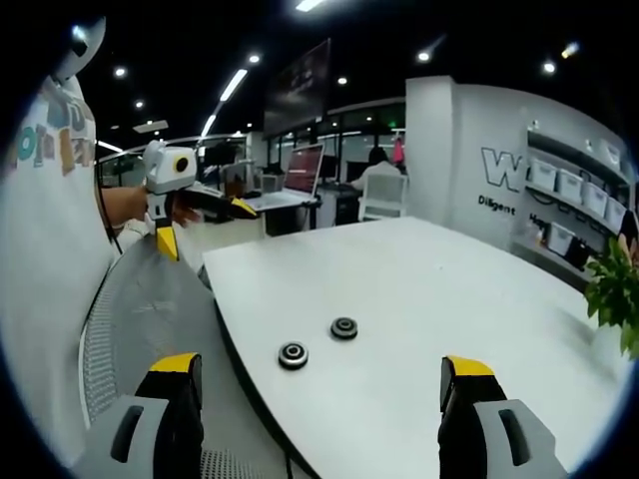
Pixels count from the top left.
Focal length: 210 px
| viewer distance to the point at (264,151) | 424 cm |
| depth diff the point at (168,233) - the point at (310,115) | -39 cm |
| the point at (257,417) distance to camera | 19 cm |
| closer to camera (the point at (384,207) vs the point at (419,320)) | The point at (419,320) |
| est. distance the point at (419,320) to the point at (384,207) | 178 cm |
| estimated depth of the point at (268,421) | 19 cm |
